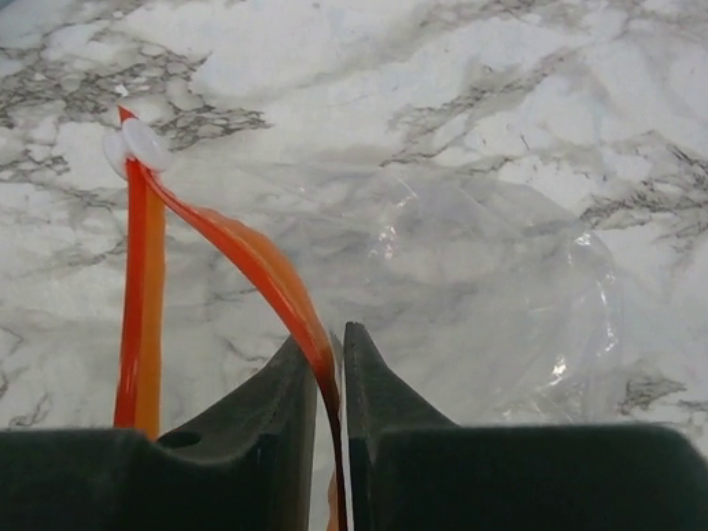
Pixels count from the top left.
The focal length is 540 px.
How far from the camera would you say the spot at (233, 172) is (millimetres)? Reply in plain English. 325 millimeters or so.
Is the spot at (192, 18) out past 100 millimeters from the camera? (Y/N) Y.
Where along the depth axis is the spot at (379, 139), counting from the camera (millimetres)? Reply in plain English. The camera is 333 millimeters from the spot at (379, 139).
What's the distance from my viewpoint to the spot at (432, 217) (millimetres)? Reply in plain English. It's 333 millimeters away.
